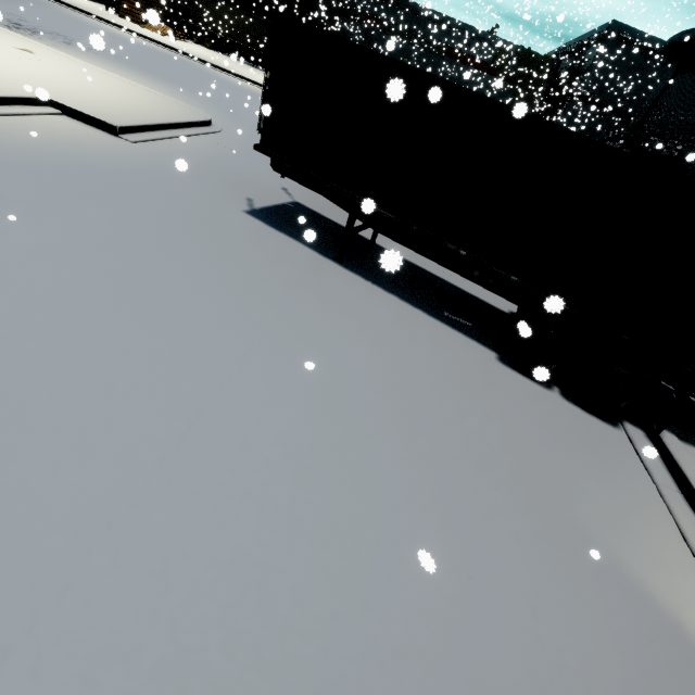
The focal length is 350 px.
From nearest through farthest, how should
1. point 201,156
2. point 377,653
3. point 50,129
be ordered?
1. point 377,653
2. point 50,129
3. point 201,156

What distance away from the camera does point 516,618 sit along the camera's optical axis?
3.24m

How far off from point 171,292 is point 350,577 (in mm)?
4435

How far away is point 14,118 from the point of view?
8.11 metres

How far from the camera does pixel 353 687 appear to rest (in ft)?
8.29

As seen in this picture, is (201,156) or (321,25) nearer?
(201,156)

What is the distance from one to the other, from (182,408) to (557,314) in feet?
21.2

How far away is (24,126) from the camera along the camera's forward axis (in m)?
7.97

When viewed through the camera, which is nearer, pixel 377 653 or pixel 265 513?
pixel 377 653

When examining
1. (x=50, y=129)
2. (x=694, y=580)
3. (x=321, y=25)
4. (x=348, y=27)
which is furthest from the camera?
(x=348, y=27)

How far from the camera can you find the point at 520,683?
2.86m

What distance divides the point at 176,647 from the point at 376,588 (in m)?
1.58

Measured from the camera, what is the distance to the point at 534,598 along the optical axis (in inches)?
135

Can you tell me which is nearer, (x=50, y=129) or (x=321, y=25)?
(x=50, y=129)

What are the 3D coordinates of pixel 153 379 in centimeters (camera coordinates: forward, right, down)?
(396, -221, 36)

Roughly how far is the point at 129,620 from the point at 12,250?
16.7 ft

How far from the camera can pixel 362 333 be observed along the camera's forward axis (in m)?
5.95

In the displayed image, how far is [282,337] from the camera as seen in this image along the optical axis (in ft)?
17.1

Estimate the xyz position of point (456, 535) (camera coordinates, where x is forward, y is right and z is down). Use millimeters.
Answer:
(3666, 1151, 1988)

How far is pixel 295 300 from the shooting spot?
6078 millimetres

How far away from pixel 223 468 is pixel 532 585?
3.33 meters

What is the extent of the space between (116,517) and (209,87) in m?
23.4

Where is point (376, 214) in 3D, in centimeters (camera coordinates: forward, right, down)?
(723, 60, -277)
